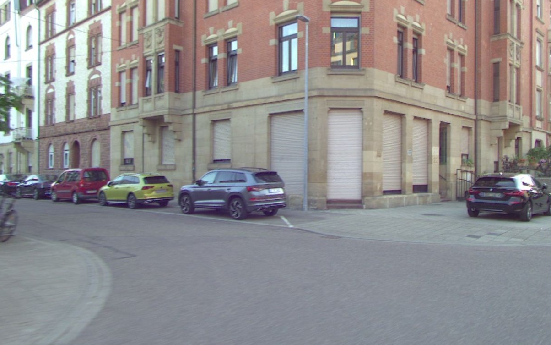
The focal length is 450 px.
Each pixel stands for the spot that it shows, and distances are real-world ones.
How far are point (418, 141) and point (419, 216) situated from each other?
6.60m

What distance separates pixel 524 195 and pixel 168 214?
467 inches

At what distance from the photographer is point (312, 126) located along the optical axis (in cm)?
1770

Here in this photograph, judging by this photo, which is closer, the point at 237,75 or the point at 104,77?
the point at 237,75

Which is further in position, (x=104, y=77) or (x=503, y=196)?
(x=104, y=77)

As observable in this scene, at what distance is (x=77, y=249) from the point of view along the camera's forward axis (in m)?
8.90

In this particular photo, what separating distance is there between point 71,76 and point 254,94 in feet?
61.6

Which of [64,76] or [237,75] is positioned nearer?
[237,75]

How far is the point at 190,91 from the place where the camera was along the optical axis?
892 inches

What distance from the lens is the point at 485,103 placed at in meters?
25.2

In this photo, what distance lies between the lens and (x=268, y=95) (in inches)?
753

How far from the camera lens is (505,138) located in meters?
27.6

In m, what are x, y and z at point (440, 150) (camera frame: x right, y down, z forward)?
(7.78, -0.98, 21.91)

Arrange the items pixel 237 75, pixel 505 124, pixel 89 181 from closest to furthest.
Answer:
pixel 237 75, pixel 89 181, pixel 505 124

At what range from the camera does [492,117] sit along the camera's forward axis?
25758 millimetres

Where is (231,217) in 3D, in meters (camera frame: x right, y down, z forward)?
(-1.49, 1.46, 15.32)

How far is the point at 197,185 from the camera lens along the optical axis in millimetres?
16433

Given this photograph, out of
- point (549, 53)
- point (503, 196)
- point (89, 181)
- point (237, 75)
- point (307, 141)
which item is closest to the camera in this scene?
point (503, 196)

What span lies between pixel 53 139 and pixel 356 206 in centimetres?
2641

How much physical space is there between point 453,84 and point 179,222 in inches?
637

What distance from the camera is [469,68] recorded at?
24.4 m

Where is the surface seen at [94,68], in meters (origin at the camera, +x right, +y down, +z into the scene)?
(-12.07, -6.62, 29.70)

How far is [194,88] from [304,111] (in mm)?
6823
